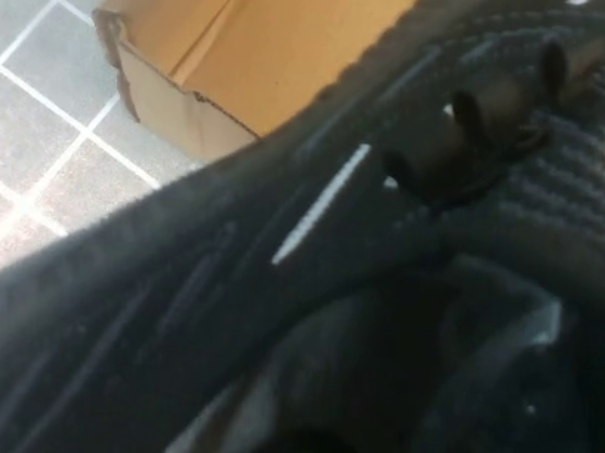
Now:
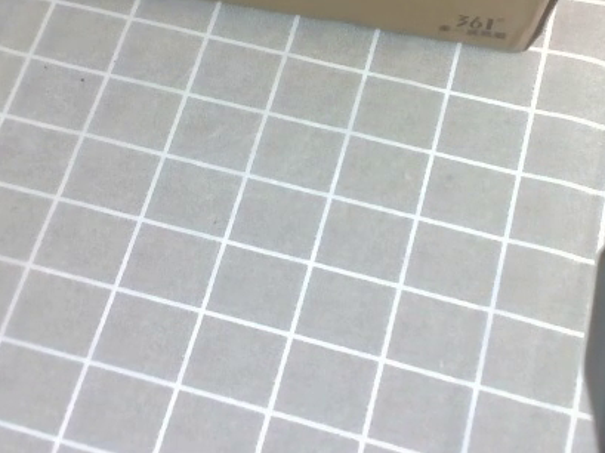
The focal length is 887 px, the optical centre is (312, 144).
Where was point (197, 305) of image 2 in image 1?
out of view
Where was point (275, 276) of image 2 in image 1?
out of view
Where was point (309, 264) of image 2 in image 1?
out of view
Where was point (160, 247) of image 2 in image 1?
out of view
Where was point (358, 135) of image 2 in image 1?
out of view
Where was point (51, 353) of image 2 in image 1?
out of view
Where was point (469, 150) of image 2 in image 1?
out of view
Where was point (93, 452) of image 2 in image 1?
out of view
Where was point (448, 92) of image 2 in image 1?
out of view
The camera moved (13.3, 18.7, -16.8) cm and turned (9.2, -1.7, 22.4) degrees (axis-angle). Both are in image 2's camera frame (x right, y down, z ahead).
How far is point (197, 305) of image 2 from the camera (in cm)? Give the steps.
In image 1: out of view, so can't triangulate
Depth by eye ≈ 46.5 cm
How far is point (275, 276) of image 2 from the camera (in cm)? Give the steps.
In image 1: out of view, so can't triangulate
Depth by eye ≈ 47.1 cm
